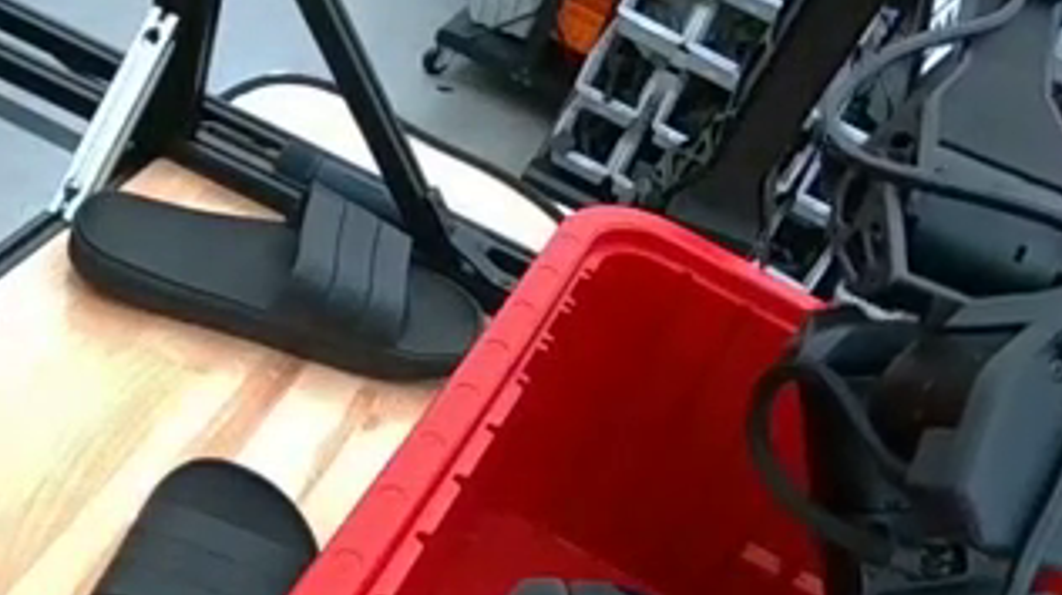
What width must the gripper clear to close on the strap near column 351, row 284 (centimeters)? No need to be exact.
7
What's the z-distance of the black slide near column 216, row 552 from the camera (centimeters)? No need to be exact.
49
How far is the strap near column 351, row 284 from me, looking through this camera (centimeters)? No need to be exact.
66
